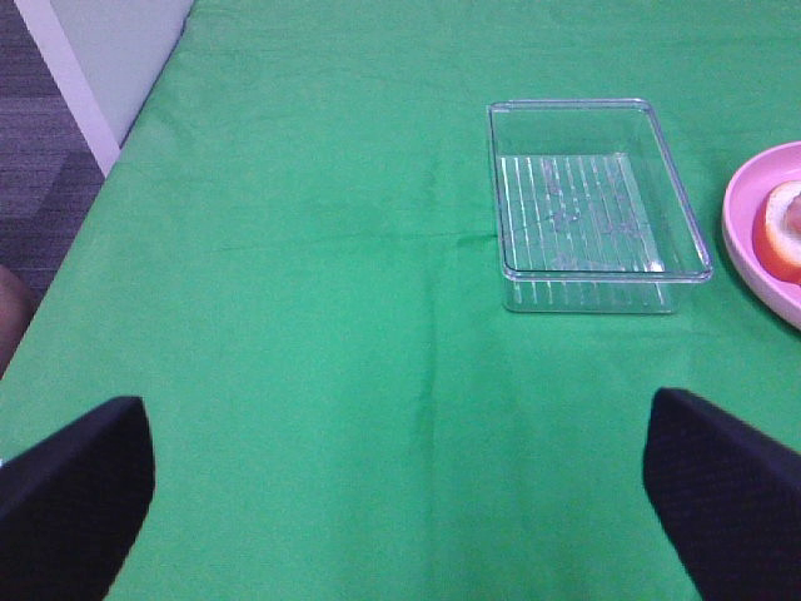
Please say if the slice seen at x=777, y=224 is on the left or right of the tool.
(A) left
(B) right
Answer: (B) right
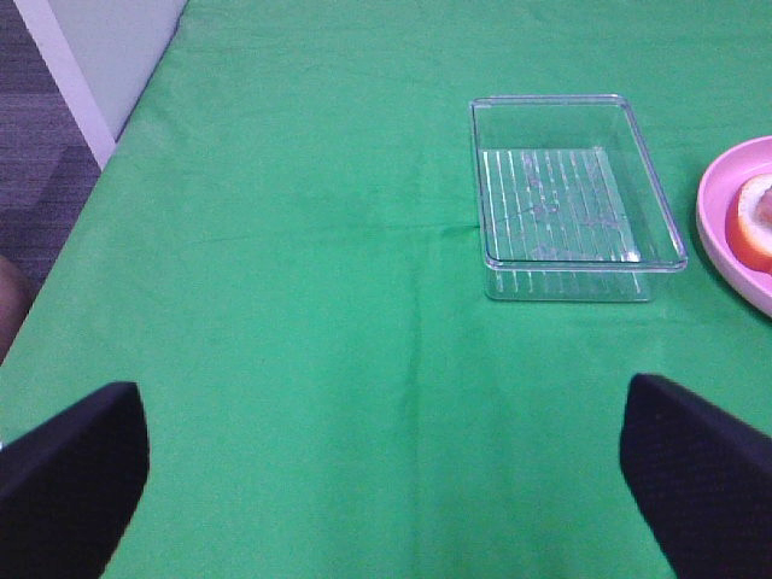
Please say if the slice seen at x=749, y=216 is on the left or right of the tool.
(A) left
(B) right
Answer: (B) right
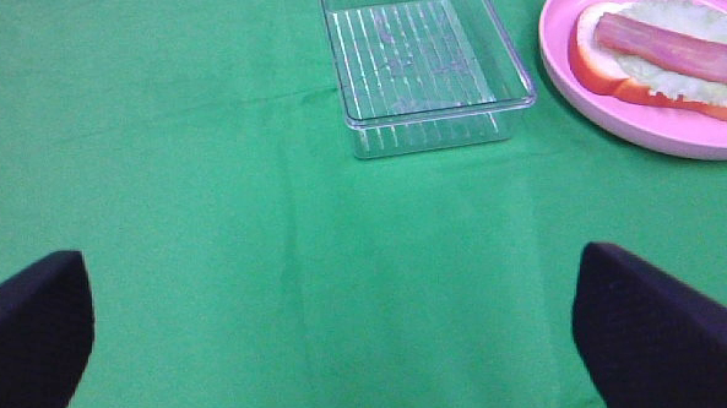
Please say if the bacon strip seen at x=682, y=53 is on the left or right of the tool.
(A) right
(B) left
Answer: (A) right
